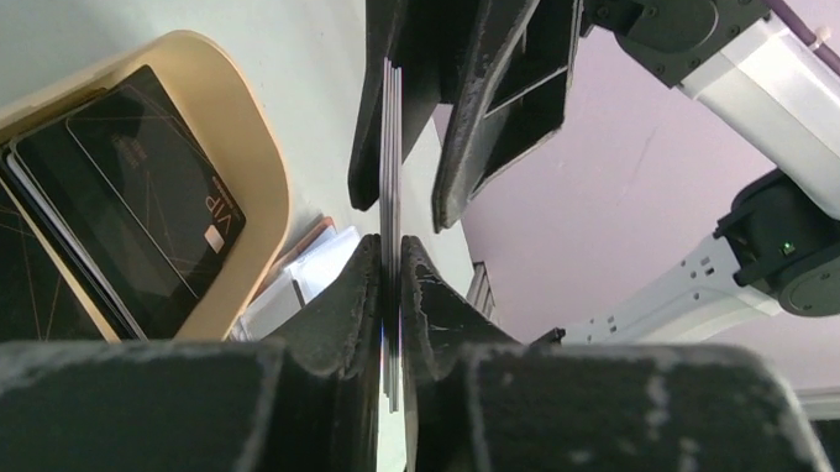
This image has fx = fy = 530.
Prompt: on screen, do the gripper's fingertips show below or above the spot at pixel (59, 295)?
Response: above

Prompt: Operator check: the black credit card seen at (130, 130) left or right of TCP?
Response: left

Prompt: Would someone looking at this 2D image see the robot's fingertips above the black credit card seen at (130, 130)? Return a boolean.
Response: false

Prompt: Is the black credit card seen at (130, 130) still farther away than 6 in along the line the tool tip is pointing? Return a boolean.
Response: false

